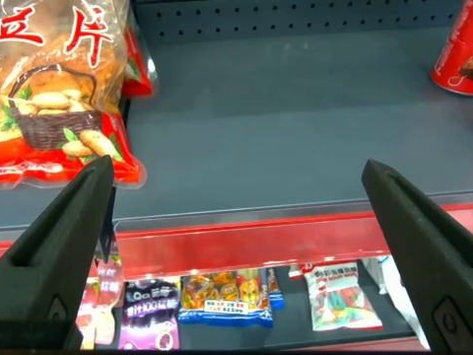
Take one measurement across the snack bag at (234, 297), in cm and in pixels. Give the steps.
True size ≈ 14.6 cm
Endpoints: (183, 296), (268, 298)
Size in the image = √((268 − 183)² + (298 − 296)²) = 85 px
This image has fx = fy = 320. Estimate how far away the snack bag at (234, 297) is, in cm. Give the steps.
Depth = focal length × true size ÷ size in the image = 320 × 14.6 ÷ 85 = 55.0 cm
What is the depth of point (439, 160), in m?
0.27
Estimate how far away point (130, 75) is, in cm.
33.1
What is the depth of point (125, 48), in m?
0.28
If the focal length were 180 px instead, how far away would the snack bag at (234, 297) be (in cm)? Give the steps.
Depth = focal length × true size ÷ size in the image = 180 × 14.6 ÷ 85 = 30.9 cm
